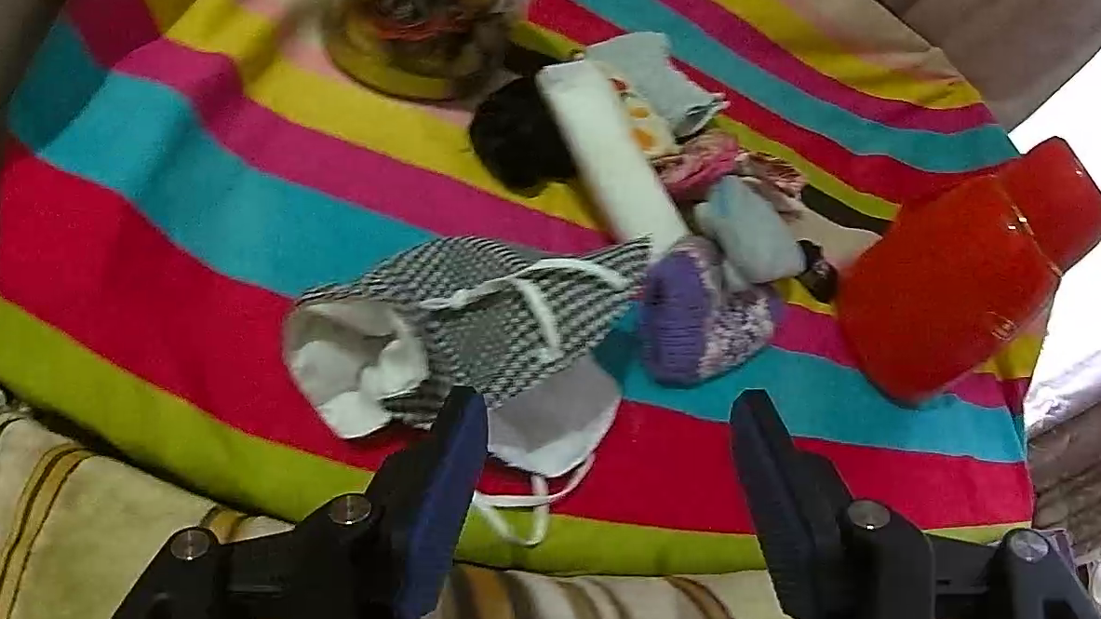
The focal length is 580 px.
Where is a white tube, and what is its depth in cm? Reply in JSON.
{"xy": [616, 155], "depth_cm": 32.9}
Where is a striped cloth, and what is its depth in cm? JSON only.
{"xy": [179, 183], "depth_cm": 21.4}
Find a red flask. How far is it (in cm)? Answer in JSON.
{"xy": [960, 286], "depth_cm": 34.5}
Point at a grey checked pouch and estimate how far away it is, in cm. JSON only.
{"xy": [476, 323], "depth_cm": 19.8}
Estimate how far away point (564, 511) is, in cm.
23.8
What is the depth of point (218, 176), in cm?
23.7
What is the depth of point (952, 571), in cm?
6.4
